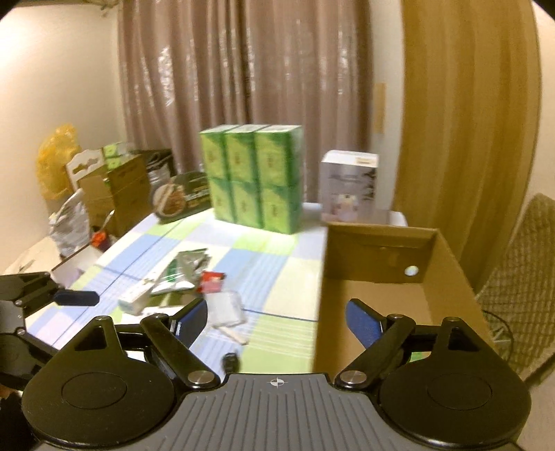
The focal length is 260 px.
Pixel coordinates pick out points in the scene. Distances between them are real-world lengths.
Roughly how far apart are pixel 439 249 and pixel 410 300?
11.5 centimetres

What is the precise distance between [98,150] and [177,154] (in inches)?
23.25

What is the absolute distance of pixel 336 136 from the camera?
1.428 metres

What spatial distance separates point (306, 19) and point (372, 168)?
1.226 m

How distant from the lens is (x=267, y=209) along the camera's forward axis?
65.4 cm

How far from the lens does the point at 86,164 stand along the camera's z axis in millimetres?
1292

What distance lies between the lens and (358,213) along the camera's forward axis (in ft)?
2.075

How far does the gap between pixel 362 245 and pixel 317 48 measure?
4.412 ft

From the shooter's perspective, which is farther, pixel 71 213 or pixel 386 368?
pixel 71 213

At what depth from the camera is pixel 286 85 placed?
1361 millimetres

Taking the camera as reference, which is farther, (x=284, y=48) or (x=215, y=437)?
(x=284, y=48)

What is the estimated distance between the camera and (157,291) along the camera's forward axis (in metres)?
0.430

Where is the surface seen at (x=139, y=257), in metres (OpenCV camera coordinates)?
(-0.351, 0.046, 0.606)

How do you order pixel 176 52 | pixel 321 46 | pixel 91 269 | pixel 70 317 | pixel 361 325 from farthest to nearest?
pixel 176 52 > pixel 321 46 > pixel 91 269 > pixel 70 317 > pixel 361 325

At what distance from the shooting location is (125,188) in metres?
1.255

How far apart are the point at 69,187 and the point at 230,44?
4.347 ft

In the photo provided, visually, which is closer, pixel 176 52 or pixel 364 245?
pixel 364 245

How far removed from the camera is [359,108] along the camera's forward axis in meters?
1.302

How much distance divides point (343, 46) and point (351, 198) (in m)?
1.103

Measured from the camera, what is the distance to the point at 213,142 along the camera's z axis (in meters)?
0.614

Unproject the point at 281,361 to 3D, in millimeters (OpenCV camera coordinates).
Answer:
(9, 184, 366)

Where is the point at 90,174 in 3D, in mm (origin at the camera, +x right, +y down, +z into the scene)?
(-1054, -371, 1164)

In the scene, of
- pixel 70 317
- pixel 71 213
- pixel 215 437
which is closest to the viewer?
pixel 215 437
